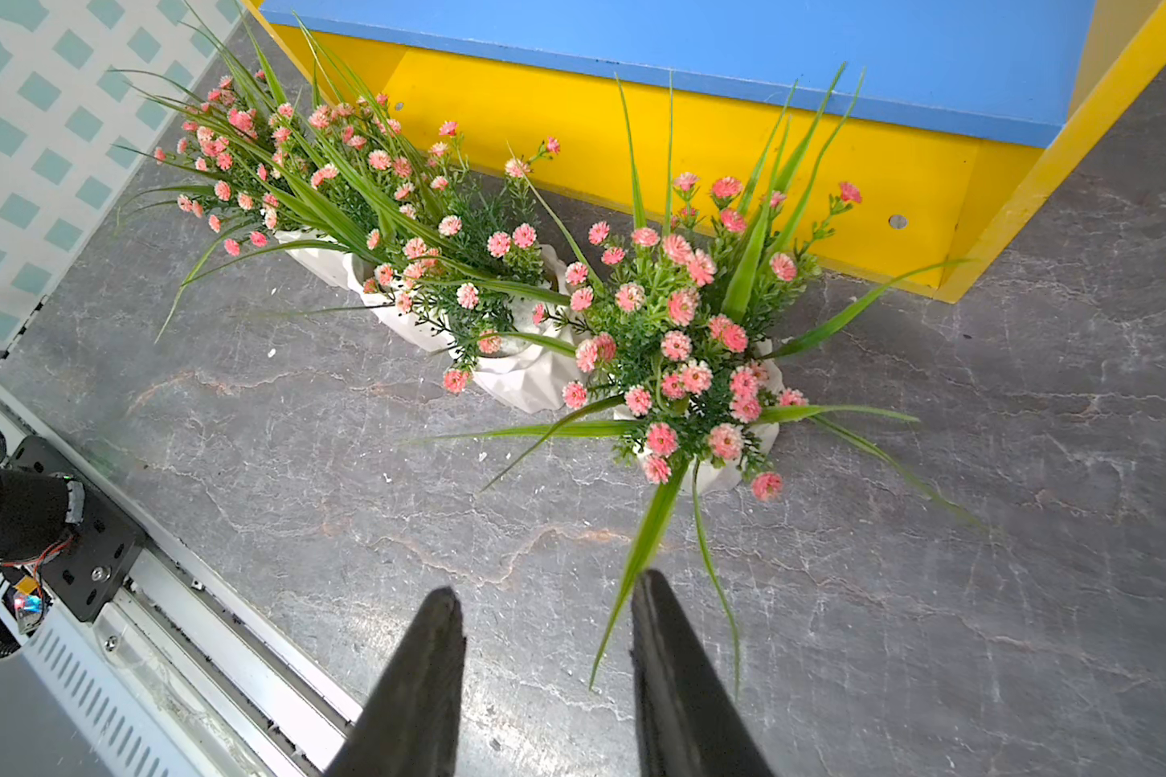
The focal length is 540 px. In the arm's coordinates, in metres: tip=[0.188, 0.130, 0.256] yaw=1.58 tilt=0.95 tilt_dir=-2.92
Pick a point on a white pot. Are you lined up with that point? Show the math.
White pot: pixel (528, 375)
Going straight down, the gripper lands at: (661, 617)
Gap right in the image ≈ -0.061 m
Gap up in the image ≈ 0.120 m
Image right, in the arm's axes = (cos(yaw), sin(yaw)) = (cos(1.58), sin(1.58)) = (-0.009, 1.000)
Image up, in the arm's axes = (-sin(yaw), cos(yaw)) = (-1.000, -0.009)
Move = gap right · image right + gap up · image up = -0.061 · (-0.009, 1.000) + 0.120 · (-1.000, -0.009) = (-0.119, -0.062) m
New position = tip + move = (0.188, 0.130) + (-0.119, -0.062) = (0.069, 0.068) m
Length of the move = √((-0.119)² + (-0.062)²) = 0.134 m
Lined up (within 0.02 m)? 0.134 ≥ 0.02, so no
